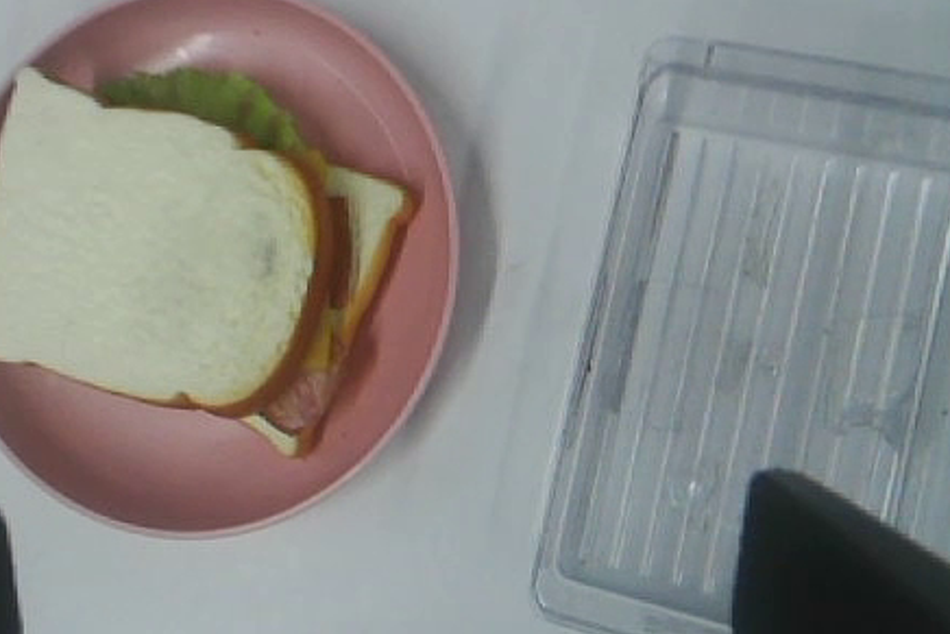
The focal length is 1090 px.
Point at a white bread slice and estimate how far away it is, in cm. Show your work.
Pixel: (144, 253)
Endpoints: (114, 390), (191, 118)
Apparent size = sqrt((191 - 114)^2 + (390 - 118)^2) = 283 px
Physical size: about 10.0 cm
Depth = focal length * physical size / apparent size = 1090 * 10.0 / 283 = 38.5 cm
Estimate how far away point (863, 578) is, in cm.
9.4
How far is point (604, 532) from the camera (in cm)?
40.1
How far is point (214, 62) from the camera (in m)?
0.437
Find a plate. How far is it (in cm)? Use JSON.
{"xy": [149, 467], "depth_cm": 42.7}
